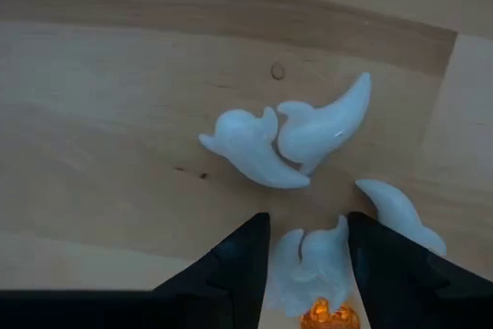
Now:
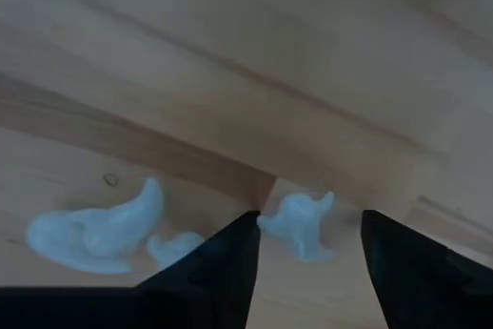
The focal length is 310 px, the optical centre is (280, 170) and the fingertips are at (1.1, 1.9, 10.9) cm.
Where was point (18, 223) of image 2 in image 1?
[183, 144]
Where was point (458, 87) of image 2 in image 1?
out of view
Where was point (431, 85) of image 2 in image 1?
out of view
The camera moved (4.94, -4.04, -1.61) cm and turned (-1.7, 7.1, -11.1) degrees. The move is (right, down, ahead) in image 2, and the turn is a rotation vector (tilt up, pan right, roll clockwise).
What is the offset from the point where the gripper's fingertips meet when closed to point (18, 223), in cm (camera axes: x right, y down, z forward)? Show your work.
In image 1: (183, 144)
Lens distortion: small
With the camera's turn undone = (183, 144) rotated by (1.7, -7.1, 11.1) degrees = (147, 110)
Disparity in x = 147 - 18 = 129 px
Pixels from centre = 147 - 280 = -133 px
Depth = (focal length * move right - pixels from centre * move ahead) / disparity = (310 * 4.94 - (-133) * (-1.61)) / 129 = (1531.4 - 214.13) / 129 = 1317.27 / 129 = 10.2 cm
Right of the camera ≈ -8.8 cm
Down from the camera ≈ 1.8 cm
Offset = (right, down, depth) - fingertips = (-8.8, 1.8, 10.2) - (1.1, 1.9, 10.9) = (-9.9, -0.1, -0.7) cm
Between the fingers? no
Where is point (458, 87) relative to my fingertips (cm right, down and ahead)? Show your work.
In image 1: out of view, so can't triangulate
Depth ≈ 9.0 cm
Right of the camera = (x - centre x) * depth / focal length = (458 - 280) * 9.0 / 310 = 5.2 cm
Down from the camera = (y - centre y) * depth / focal length = (87 - 170) * 9.0 / 310 = -2.4 cm
Offset = (right, down, depth) - fingertips = (5.2, -2.4, 9.0) - (1.1, 1.9, 10.9) = (4.1, -4.3, -1.9) cm
Between the fingers? no
